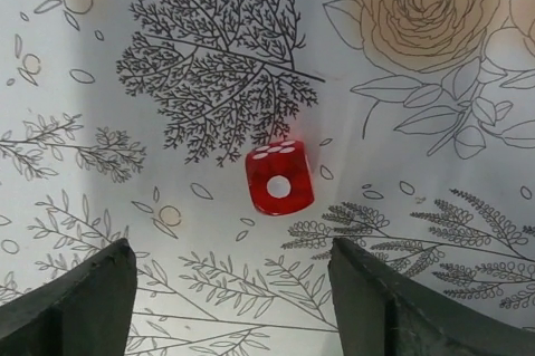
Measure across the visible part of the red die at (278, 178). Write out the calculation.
Real size ~ 1.7 cm
Opposite edges: (248, 185), (309, 172)
Size in pixels = sqrt((309 - 248)**2 + (185 - 172)**2) = 62 px
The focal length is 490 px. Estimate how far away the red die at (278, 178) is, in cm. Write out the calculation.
Distance = focal length * real size / size in pixels = 490 * 1.7 / 62 = 13.4 cm
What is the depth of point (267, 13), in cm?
13.5
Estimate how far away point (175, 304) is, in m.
0.173
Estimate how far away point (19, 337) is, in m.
0.072
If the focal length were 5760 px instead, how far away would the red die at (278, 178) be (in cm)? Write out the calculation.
Distance = focal length * real size / size in pixels = 5760 * 1.7 / 62 = 157.9 cm
